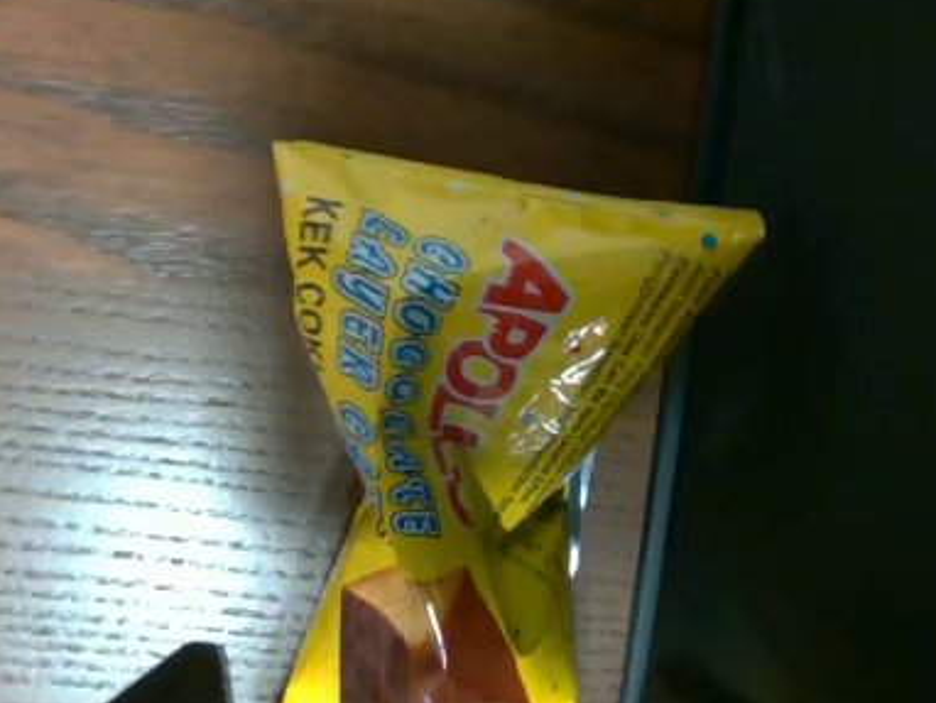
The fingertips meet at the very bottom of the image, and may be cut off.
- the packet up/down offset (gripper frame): Up by 45 mm
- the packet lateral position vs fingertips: Right by 8 mm
